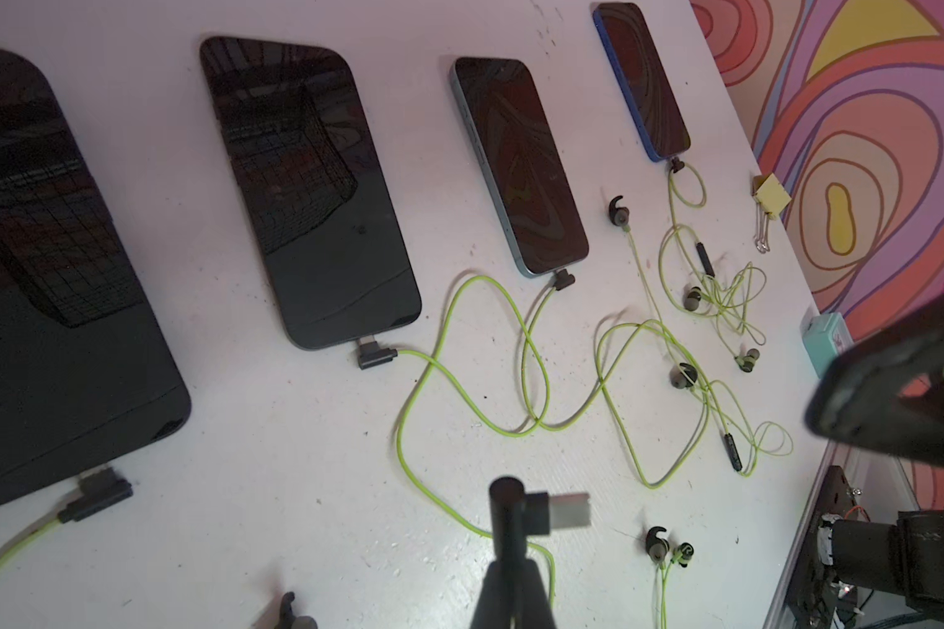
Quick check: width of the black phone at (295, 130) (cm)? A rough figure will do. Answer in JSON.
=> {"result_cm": 7}
